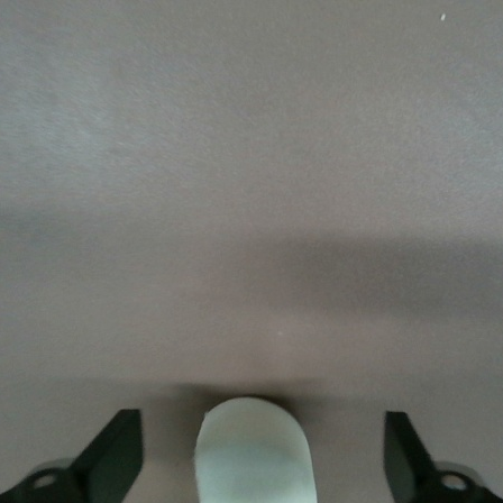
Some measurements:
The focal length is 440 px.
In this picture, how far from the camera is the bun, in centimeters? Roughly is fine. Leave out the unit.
16
